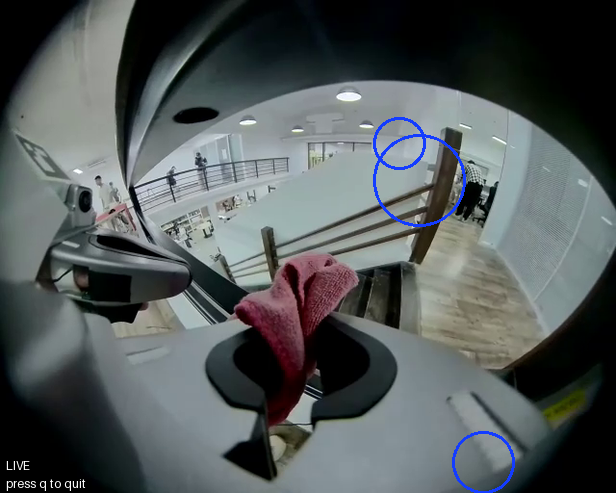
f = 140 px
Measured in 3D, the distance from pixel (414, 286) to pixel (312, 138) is 7.04 meters.
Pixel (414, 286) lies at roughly 0.97 meters from the camera.
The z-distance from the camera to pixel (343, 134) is 5.15 meters.
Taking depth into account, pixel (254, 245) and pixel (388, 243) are 2.11 meters apart.
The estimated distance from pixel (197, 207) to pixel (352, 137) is 6.36 meters.
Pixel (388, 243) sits 1.32 meters from the camera.
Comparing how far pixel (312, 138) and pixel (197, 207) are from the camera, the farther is pixel (312, 138).
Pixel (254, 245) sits 2.51 meters from the camera.
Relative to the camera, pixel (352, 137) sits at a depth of 5.15 meters.
